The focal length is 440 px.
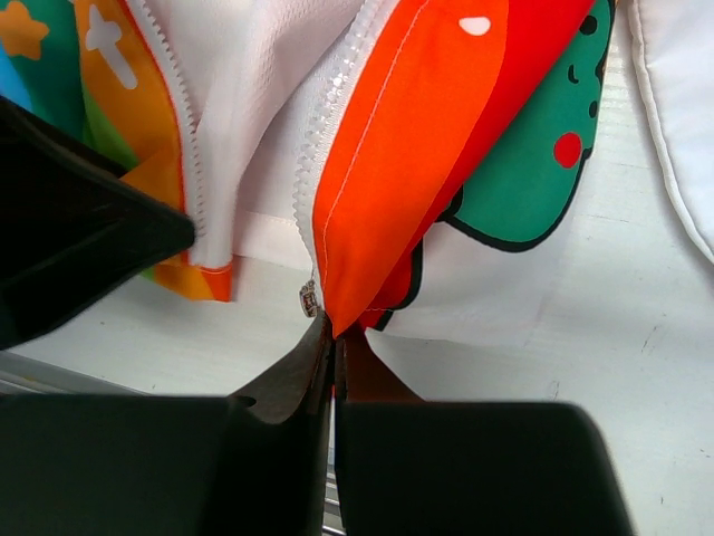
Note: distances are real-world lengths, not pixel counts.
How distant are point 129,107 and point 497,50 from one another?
15.8 centimetres

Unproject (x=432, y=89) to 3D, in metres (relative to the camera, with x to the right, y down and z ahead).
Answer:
(0.021, -0.051, 0.119)

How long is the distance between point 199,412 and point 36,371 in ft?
0.997

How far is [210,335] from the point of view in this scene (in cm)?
23.1

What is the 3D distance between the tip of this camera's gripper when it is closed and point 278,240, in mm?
76

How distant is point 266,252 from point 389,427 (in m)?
0.187

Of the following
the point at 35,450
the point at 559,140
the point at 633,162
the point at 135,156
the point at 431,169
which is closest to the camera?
the point at 35,450

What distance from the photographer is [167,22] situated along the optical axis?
0.179 meters

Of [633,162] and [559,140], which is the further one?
[633,162]

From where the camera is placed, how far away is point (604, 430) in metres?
0.191

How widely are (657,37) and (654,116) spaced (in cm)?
2.6

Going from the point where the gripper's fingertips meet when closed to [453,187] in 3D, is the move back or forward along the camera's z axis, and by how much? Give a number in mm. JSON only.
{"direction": "back", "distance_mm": 23}

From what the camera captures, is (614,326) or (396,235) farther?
(614,326)

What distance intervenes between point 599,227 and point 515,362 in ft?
0.220

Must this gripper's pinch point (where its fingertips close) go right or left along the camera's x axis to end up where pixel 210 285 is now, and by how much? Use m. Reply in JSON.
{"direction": "left", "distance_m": 0.064}

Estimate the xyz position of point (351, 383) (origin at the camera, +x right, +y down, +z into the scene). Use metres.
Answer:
(-0.001, 0.021, 0.086)

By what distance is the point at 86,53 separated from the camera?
0.614ft

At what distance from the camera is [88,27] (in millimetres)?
184

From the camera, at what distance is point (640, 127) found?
0.164 meters

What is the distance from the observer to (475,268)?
0.161 m

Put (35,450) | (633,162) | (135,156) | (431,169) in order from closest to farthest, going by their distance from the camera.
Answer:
1. (35,450)
2. (431,169)
3. (633,162)
4. (135,156)

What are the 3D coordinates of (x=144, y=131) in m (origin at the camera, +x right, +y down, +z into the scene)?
(-0.095, -0.064, 0.193)

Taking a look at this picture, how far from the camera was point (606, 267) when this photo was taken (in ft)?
0.583

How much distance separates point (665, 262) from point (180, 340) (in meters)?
0.231

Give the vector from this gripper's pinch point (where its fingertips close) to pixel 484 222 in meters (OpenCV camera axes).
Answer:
(0.051, -0.035, 0.002)

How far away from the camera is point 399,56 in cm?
12.0

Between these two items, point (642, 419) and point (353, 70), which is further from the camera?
point (642, 419)
